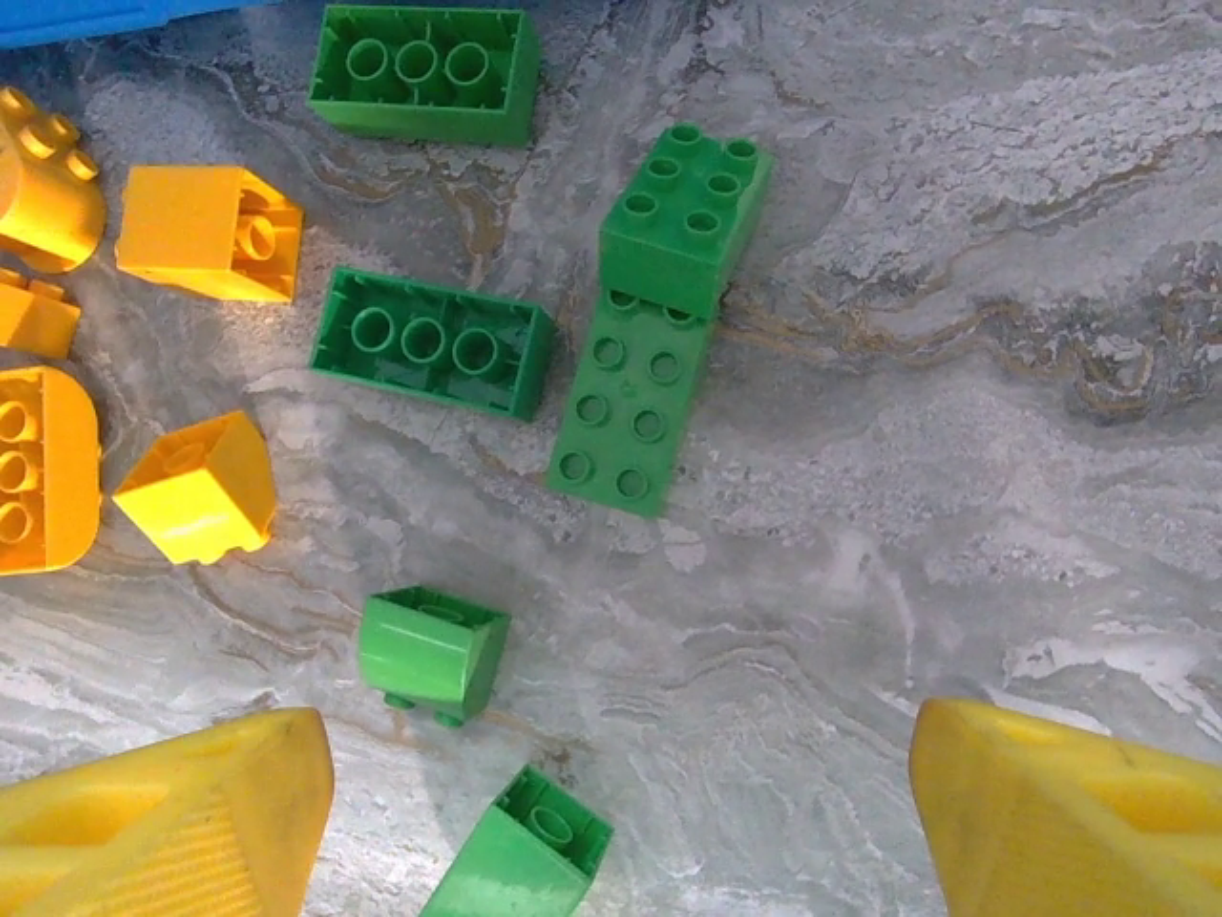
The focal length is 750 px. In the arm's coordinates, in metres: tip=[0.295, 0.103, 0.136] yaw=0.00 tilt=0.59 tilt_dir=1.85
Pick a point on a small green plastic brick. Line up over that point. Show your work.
Small green plastic brick: pixel (401, 71)
Where the gripper would land: (700, 635)
Offset right in the picture ≈ -0.080 m
Offset up in the picture ≈ 0.165 m
Picture right, in the arm's axes = (cos(yaw), sin(yaw)) = (cos(0.00), sin(0.00)) = (1.000, 0.000)
Picture up, in the arm's axes = (-sin(yaw), cos(yaw)) = (0.000, 1.000)
Move = offset right * picture right + offset up * picture up = -0.080 * (1.000, 0.000) + 0.165 * (0.000, 1.000) = (-0.080, 0.165) m
New position = tip + move = (0.295, 0.103) + (-0.080, 0.165) = (0.215, 0.268) m
Distance to move = sqrt((-0.080)^2 + 0.165^2) = 0.183 m
Lined up before the move (within 0.02 m)? 0.183 >= 0.02, so no
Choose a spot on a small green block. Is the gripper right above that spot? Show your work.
Small green block: pixel (430, 648)
Where the gripper would land: (700, 635)
Offset right in the picture ≈ -0.068 m
Offset up in the picture ≈ -0.001 m
Picture right, in the arm's axes = (cos(yaw), sin(yaw)) = (cos(0.00), sin(0.00)) = (1.000, 0.000)
Picture up, in the arm's axes = (-sin(yaw), cos(yaw)) = (0.000, 1.000)
Move = offset right * picture right + offset up * picture up = -0.068 * (1.000, 0.000) + (-0.001) * (0.000, 1.000) = (-0.068, -0.001) m
New position = tip + move = (0.295, 0.103) + (-0.068, -0.001) = (0.227, 0.102) m
Distance to move = sqrt((-0.068)^2 + (-0.001)^2) = 0.068 m
Lined up (within 0.02 m)? 0.068 >= 0.02, so no
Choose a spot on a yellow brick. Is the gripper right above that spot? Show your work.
Yellow brick: pixel (210, 230)
Where the gripper would land: (700, 635)
Offset right in the picture ≈ -0.134 m
Offset up in the picture ≈ 0.118 m
Picture right, in the arm's axes = (cos(yaw), sin(yaw)) = (cos(0.00), sin(0.00)) = (1.000, 0.000)
Picture up, in the arm's axes = (-sin(yaw), cos(yaw)) = (0.000, 1.000)
Move = offset right * picture right + offset up * picture up = -0.134 * (1.000, 0.000) + 0.118 * (0.000, 1.000) = (-0.134, 0.118) m
New position = tip + move = (0.295, 0.103) + (-0.134, 0.118) = (0.161, 0.221) m
Distance to move = sqrt((-0.134)^2 + 0.118^2) = 0.179 m
Lined up (within 0.02 m)? 0.179 >= 0.02, so no
